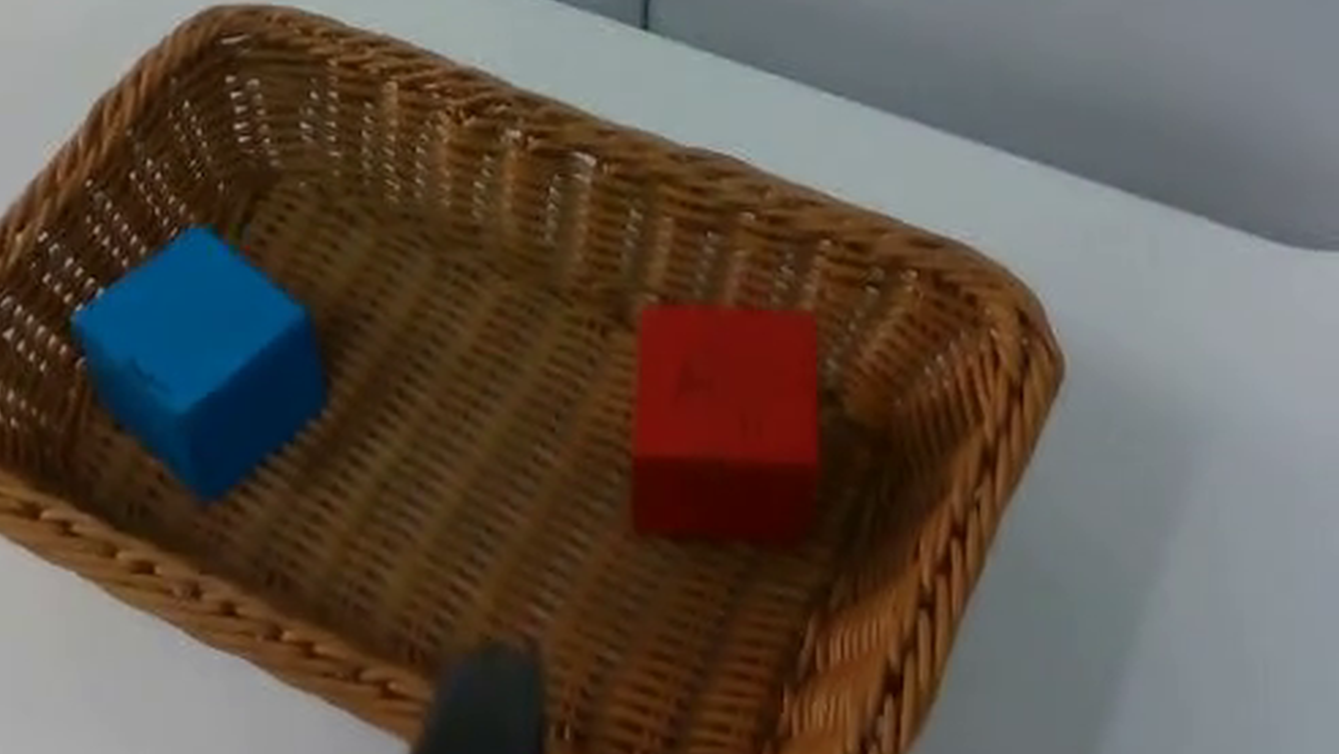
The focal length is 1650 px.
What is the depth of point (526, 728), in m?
0.101
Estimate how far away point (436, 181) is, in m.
0.534
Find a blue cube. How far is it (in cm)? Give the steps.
Location: (205, 363)
Edge pixels: (134, 272), (279, 449)
Apparent size = √((279 - 134)² + (449 - 272)²) = 229 px
Physical size ≈ 6.9 cm
Depth = focal length · physical size / apparent size = 1650 · 6.9 / 229 = 49.7 cm
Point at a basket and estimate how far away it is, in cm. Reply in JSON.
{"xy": [472, 232], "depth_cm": 53.7}
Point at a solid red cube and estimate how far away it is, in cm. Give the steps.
Location: (725, 415)
Edge pixels: (725, 308), (725, 537)
Apparent size = 537 - 308 = 229 px
Physical size ≈ 6.5 cm
Depth = focal length · physical size / apparent size = 1650 · 6.5 / 229 = 46.8 cm
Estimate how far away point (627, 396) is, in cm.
50.8
